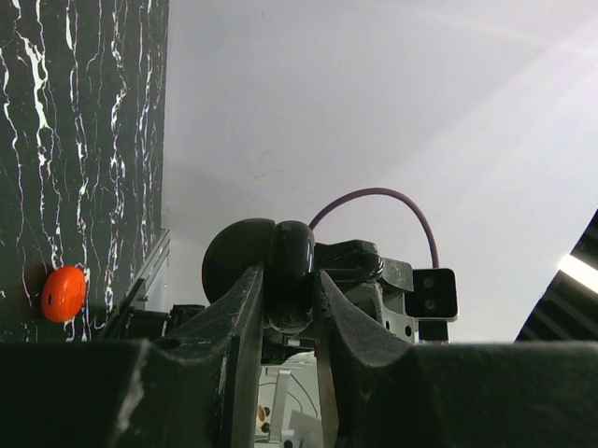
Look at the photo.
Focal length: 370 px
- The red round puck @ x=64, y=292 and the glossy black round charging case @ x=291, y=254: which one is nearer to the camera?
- Looks like the glossy black round charging case.
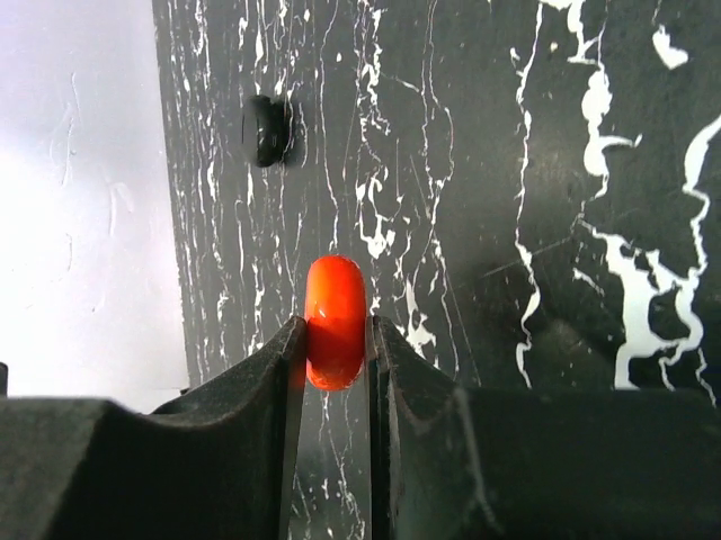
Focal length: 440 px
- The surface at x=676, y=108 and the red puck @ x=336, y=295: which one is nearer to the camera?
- Looks like the surface at x=676, y=108.
